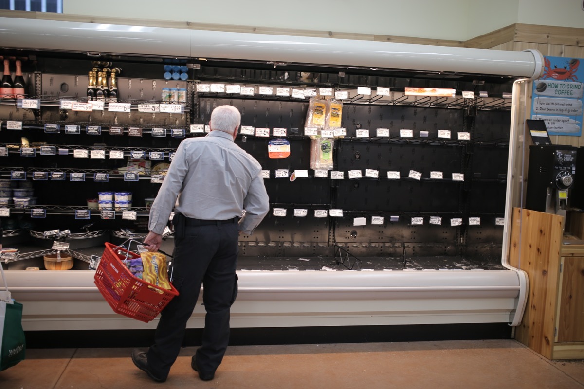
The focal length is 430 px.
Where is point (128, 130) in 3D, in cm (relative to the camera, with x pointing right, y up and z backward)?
(-149, 58, -388)

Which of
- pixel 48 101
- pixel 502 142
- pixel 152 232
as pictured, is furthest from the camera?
pixel 502 142

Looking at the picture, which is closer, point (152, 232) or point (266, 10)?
point (152, 232)

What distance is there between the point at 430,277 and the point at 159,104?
2746 mm

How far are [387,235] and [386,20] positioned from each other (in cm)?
230

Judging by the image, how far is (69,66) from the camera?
4.12 m

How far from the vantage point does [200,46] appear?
10.3ft

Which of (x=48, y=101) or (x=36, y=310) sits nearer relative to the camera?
(x=36, y=310)

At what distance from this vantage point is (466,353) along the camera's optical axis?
135 inches

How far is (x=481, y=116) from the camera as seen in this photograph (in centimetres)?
450

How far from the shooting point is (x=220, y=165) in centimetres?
267

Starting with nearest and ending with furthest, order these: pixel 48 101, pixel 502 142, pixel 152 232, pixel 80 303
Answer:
pixel 152 232, pixel 80 303, pixel 48 101, pixel 502 142

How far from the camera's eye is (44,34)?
3.02m

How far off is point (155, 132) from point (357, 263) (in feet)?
7.34

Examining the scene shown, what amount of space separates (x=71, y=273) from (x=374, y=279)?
227 cm

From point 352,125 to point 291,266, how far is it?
1593mm

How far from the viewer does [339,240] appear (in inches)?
175

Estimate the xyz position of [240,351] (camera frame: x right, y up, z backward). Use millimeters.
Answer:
(-405, -1229, -3322)

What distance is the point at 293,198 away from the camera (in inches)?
173

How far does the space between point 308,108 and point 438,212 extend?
1.75m

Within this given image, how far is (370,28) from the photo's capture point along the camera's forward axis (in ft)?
14.9

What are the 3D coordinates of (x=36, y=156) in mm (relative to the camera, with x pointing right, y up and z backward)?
(-2502, 374, -4164)

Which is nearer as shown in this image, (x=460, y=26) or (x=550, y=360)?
(x=550, y=360)
